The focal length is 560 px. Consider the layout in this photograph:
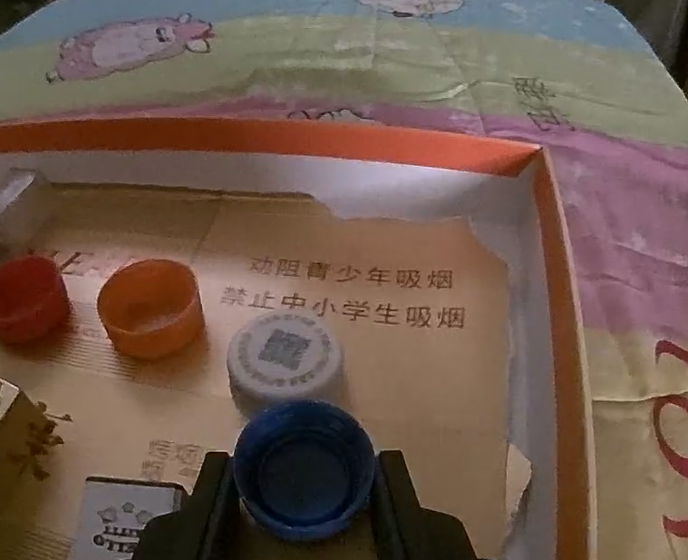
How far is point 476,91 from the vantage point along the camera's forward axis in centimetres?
26.8

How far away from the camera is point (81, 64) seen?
315 millimetres

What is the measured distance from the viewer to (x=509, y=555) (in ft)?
0.36

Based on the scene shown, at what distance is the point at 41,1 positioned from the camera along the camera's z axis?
1509 mm

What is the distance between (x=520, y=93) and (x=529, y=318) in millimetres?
168

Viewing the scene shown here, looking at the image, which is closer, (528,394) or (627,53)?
(528,394)

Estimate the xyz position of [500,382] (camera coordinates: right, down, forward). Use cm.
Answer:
(4.1, 2.6, 14.2)

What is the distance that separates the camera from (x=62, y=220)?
19.7 cm

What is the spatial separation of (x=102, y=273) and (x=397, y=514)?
12.9 cm

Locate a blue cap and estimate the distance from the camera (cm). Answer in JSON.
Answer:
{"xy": [305, 479], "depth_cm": 11.5}

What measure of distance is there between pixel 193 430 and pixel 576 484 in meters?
0.09

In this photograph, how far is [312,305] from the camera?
0.16m

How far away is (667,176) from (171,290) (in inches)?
8.49

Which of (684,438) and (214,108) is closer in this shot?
(684,438)

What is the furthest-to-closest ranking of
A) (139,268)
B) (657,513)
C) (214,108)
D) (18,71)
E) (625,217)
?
1. (18,71)
2. (214,108)
3. (625,217)
4. (139,268)
5. (657,513)

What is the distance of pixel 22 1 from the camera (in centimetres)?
150.5

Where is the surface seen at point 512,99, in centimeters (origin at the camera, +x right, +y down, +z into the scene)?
(8.5, -9.2, 26.5)

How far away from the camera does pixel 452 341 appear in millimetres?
152

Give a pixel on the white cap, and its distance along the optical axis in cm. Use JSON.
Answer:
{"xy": [287, 361], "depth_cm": 13.3}
